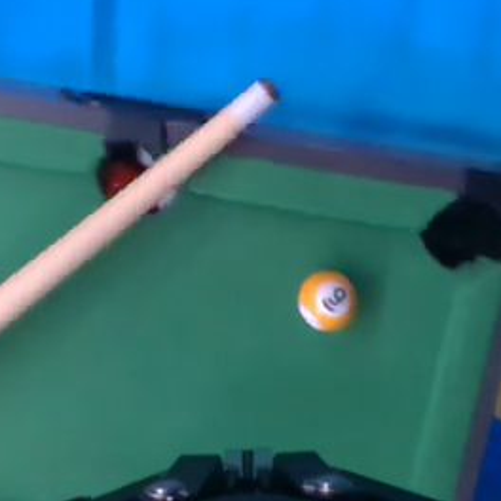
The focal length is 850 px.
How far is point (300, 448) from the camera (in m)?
0.40
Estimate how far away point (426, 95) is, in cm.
41.9
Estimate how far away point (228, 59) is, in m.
0.41
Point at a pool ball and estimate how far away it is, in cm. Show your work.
Position in the image: (327, 293)
Edges: (327, 272), (327, 331)
Size in the image = 331 - 272 = 59 px
Actual size ≈ 2.5 cm
Depth = focal length × actual size / size in the image = 850 × 2.5 / 59 = 36.0 cm
